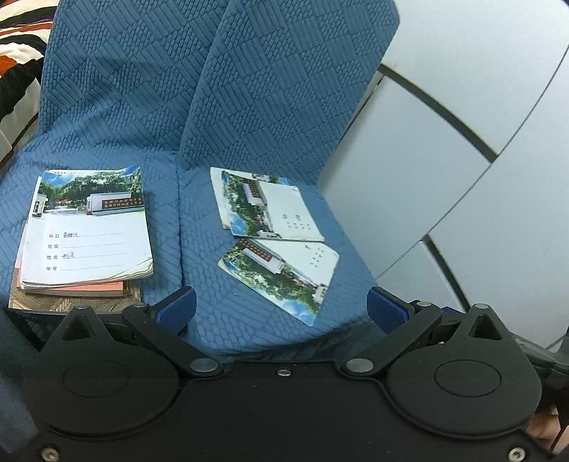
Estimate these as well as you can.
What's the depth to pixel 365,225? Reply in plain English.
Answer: The depth is 69.0 centimeters.
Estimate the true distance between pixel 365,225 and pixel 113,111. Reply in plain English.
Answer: I'd say 67.5 centimeters.
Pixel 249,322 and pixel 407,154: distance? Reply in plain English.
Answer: 50.7 centimeters or so.
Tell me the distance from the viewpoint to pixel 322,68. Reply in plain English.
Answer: That's 49.2 centimeters.
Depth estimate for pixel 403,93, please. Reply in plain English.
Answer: Depth: 55.8 centimeters.
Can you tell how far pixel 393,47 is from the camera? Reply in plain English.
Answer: Somewhere near 55.5 centimeters.
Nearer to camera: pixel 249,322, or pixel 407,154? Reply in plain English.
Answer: Should be pixel 249,322.
